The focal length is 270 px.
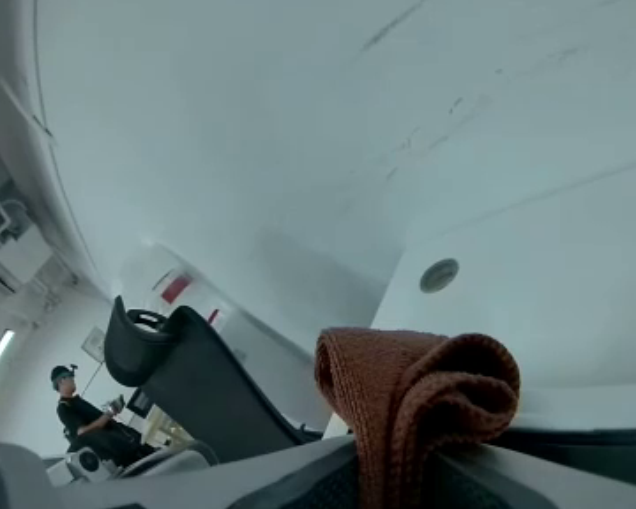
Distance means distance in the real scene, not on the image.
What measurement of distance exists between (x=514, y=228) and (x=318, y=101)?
0.359 metres

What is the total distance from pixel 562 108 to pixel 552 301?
24.9 cm

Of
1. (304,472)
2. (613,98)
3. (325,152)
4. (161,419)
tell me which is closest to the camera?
(304,472)

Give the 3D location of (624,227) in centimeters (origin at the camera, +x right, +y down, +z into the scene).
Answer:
(31.7, -4.9, 16.9)

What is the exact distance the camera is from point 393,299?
1.398 feet

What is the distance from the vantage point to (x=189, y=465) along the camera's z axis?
14.6 centimetres

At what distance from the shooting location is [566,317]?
17.1 centimetres

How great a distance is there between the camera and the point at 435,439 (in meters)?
0.069

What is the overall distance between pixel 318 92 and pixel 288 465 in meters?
0.467

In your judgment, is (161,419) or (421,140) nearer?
(421,140)

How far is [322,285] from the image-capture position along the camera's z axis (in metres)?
0.780

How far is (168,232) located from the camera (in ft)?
3.512

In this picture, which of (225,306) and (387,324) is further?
(225,306)

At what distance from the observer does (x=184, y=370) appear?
0.640 m

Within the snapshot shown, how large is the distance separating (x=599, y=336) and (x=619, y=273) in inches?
2.97

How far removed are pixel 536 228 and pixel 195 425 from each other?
97.4 cm

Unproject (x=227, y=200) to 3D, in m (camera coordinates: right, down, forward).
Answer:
(-0.239, -0.142, 0.728)

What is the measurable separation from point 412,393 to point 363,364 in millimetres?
20

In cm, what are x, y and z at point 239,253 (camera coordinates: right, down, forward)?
(-25.4, -0.6, 89.4)

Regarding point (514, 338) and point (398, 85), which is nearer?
point (514, 338)

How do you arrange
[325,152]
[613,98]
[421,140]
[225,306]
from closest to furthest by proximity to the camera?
[613,98] < [421,140] < [325,152] < [225,306]

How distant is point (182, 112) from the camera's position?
58.9cm

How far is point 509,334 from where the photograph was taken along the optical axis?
210 millimetres
